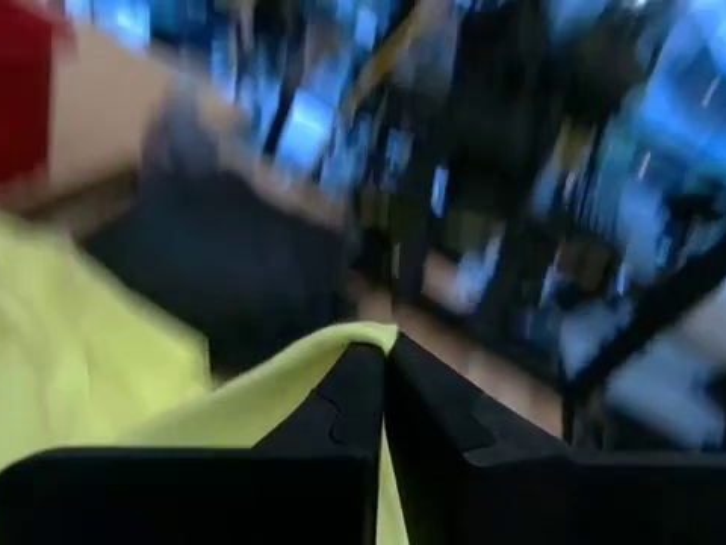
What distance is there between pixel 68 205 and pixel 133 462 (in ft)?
2.318

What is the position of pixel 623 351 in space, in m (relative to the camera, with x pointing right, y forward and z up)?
(0.352, 0.687, -0.108)

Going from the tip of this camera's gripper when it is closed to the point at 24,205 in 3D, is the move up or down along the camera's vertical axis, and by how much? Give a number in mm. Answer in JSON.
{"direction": "up", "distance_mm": 104}

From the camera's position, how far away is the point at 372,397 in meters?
0.076

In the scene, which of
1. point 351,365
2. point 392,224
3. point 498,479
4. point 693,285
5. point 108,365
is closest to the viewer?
point 498,479

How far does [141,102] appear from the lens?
2.915 ft

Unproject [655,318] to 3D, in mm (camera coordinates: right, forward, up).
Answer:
(374, 652, -59)

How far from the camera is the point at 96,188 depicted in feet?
2.188

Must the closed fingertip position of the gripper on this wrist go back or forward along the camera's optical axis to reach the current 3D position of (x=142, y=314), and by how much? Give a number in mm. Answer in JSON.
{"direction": "forward", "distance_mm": 378}

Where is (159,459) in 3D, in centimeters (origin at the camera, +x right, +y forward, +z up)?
(-1.5, 3.4, -1.3)

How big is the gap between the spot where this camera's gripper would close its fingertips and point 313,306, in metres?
0.435

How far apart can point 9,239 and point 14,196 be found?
8.6 centimetres

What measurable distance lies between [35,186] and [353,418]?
2.276ft

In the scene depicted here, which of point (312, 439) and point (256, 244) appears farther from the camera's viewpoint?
point (256, 244)

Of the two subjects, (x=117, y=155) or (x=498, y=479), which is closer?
(x=498, y=479)

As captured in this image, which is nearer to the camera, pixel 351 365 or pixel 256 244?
pixel 351 365

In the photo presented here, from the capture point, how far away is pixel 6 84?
18.87 inches

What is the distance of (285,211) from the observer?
0.641 meters

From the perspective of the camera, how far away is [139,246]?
50.2cm

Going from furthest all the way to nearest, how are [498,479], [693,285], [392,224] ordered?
[693,285], [392,224], [498,479]

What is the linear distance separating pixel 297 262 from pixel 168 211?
0.514 feet

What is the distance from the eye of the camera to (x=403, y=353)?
0.095m

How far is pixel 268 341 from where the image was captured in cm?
51.1

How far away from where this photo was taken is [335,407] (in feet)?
0.232

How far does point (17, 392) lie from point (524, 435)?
49.2 centimetres

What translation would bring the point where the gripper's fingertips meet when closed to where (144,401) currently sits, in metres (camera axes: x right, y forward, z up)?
(-0.212, 0.342, -0.104)

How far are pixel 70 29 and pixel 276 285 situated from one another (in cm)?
36.4
